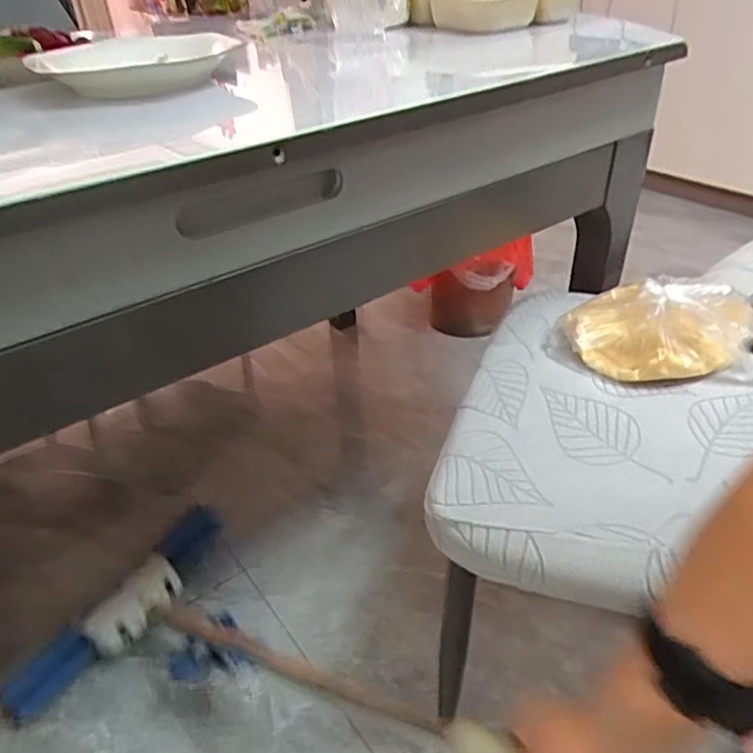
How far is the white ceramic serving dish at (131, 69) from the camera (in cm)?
62.4
